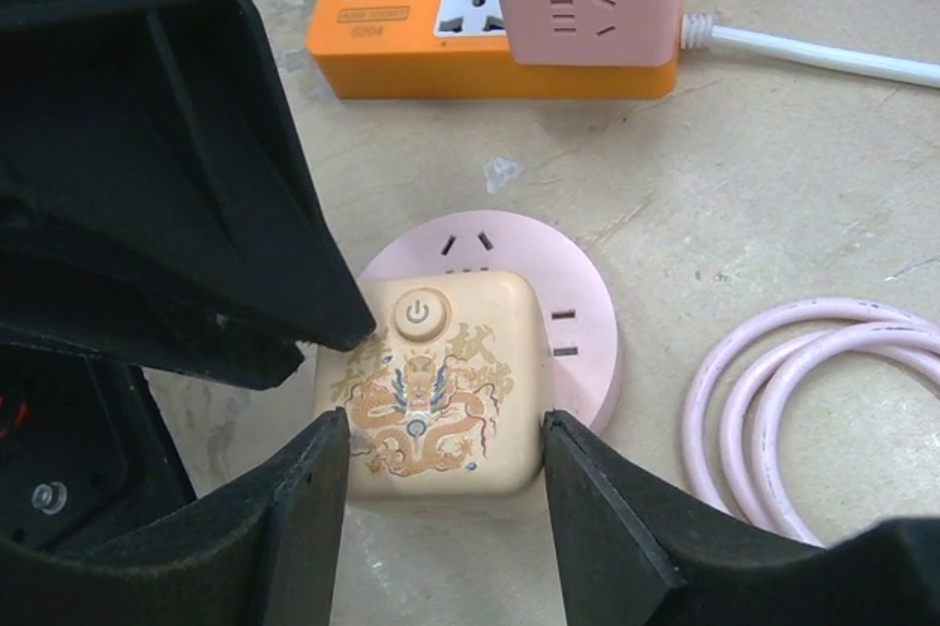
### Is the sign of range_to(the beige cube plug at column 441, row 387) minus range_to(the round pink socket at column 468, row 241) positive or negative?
Negative

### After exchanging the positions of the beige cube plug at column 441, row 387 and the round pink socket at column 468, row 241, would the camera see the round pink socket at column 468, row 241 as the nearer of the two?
Yes

